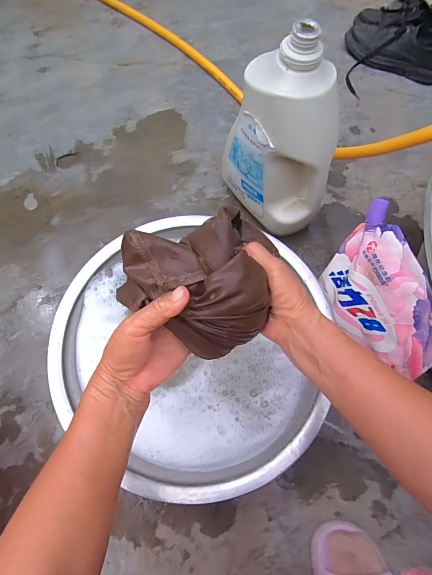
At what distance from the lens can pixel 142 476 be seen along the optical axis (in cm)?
38.7

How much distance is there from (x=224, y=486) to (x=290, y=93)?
50.4 centimetres

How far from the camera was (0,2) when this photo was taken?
943 millimetres

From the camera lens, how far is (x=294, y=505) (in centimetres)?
49.0

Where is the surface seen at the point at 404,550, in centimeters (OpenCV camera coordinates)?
(26.4, 37.0, 45.8)

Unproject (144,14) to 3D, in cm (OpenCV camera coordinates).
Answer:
(-20.7, -79.1, 94.4)

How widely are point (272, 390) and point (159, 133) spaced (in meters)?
0.631

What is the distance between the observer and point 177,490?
1.235 feet

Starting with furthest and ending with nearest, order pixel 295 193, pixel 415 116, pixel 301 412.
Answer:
1. pixel 415 116
2. pixel 295 193
3. pixel 301 412

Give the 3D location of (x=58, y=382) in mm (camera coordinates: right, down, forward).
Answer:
(-207, 125, 428)

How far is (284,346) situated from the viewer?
31.6 centimetres

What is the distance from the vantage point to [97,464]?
0.812ft

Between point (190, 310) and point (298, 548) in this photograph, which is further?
point (298, 548)

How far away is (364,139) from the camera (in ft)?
2.460

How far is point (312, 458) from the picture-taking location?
0.512m

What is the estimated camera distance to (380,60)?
0.820 meters

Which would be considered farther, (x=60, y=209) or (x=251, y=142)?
(x=60, y=209)

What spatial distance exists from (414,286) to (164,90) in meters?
0.761

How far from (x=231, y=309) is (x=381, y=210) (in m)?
0.250

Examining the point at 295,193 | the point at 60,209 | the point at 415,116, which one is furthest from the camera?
the point at 415,116

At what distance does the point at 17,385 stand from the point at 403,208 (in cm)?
81.8

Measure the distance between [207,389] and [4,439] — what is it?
335 mm
